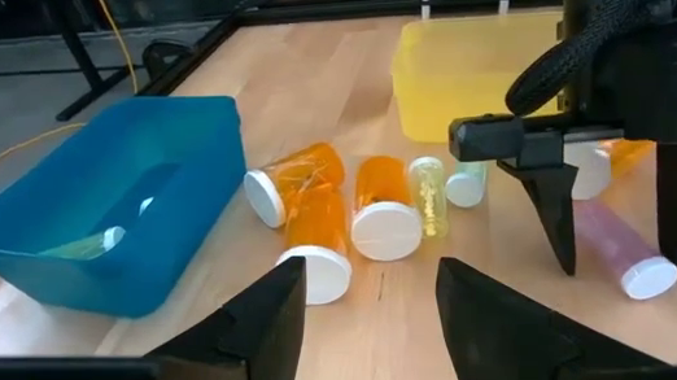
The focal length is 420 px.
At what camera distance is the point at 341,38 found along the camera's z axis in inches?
24.53

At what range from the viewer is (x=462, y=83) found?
13.01 inches

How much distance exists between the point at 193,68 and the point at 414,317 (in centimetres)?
50.4

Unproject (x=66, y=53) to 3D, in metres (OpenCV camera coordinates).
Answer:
(-2.303, -1.152, 3.554)

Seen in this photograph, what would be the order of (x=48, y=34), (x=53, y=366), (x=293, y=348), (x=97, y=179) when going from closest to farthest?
(x=53, y=366), (x=293, y=348), (x=97, y=179), (x=48, y=34)

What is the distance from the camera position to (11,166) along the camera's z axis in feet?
7.340

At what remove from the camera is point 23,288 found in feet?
0.898

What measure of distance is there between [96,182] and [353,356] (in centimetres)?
27.0

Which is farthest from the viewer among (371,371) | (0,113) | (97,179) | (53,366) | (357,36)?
(0,113)

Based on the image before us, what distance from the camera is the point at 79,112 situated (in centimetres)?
274.2

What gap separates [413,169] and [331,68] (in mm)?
278

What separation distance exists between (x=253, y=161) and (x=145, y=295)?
0.563 feet

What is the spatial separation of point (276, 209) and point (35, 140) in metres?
2.781

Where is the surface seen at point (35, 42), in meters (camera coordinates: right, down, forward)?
(-2.643, -1.289, 3.658)

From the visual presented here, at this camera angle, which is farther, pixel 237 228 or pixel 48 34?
pixel 48 34

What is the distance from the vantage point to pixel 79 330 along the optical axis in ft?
0.885

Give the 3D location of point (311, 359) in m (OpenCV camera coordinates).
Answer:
(-0.015, 0.096, 0.233)

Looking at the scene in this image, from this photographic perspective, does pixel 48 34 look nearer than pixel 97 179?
No

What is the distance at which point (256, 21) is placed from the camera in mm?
722

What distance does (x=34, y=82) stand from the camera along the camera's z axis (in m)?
3.289

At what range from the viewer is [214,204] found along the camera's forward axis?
32.7 cm

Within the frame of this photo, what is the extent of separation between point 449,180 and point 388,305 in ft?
0.341

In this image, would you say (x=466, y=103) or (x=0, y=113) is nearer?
(x=466, y=103)
